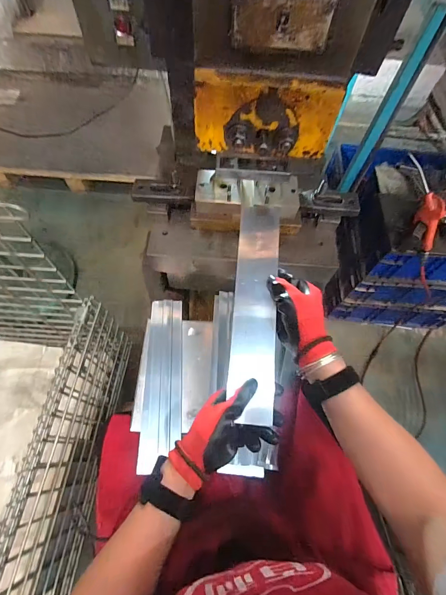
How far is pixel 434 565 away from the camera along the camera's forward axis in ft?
0.898

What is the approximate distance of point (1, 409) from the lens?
3.017ft

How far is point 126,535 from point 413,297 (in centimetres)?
107.7

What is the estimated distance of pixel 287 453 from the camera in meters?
0.535

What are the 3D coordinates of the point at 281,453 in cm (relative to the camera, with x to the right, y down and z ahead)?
(10.3, 27.4, 54.0)

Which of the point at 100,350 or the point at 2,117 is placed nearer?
the point at 100,350

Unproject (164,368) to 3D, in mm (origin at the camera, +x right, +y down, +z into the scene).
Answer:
(-116, 142, 609)

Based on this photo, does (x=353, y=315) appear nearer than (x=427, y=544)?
No

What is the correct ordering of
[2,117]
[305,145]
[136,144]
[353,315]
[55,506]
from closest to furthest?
[305,145] < [55,506] < [353,315] < [136,144] < [2,117]

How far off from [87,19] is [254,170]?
0.378m

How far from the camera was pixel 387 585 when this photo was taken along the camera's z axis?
0.385 metres

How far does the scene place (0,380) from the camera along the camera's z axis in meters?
0.953

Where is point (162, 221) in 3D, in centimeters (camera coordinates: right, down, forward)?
(-11.5, -14.5, 58.5)

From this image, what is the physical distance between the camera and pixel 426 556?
0.282 m

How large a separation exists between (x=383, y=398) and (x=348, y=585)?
3.310 feet

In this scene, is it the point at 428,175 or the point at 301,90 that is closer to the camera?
the point at 301,90

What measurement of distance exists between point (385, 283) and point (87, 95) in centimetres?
181.3

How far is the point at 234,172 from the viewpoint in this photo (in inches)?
19.09

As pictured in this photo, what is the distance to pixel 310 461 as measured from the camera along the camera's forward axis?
1.665 feet

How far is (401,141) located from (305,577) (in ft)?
6.814

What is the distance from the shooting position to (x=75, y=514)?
2.377ft

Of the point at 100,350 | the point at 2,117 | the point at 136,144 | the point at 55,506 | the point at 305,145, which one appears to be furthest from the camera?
the point at 2,117

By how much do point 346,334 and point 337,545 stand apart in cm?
85.3
